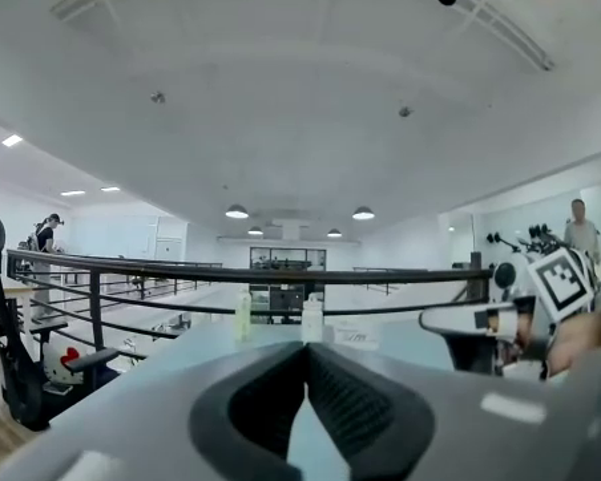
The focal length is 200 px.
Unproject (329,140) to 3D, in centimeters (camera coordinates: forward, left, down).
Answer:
(382.1, -57.8, -205.0)

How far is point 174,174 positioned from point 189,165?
0.441m

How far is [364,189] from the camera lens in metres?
5.604

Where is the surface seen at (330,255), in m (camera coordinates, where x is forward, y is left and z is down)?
(8.215, -1.241, 0.635)

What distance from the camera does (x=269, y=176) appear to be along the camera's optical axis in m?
5.170

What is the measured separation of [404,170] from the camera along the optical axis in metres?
4.526

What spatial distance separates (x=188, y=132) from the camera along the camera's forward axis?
337.5cm

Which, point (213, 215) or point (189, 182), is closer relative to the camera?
point (189, 182)

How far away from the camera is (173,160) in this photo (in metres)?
3.656

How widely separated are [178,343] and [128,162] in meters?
3.641

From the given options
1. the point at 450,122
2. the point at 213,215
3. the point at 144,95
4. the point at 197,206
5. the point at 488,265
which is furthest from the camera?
the point at 213,215

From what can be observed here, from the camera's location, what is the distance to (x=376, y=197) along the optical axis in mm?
5888

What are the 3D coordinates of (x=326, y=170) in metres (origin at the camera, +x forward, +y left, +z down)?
(4.903, -0.654, -1.772)

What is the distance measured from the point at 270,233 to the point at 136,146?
555.7 cm

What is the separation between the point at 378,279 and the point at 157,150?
4226 millimetres

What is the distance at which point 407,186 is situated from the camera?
4.600m

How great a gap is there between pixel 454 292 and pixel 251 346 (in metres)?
3.492

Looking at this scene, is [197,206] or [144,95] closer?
[144,95]

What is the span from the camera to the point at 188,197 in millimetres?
4920

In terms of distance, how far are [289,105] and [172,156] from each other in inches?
101.12

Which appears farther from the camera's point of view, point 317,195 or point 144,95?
point 317,195

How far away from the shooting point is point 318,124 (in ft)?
11.201

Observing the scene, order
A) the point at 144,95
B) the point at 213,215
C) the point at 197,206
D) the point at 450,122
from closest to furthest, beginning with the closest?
the point at 144,95 < the point at 450,122 < the point at 197,206 < the point at 213,215
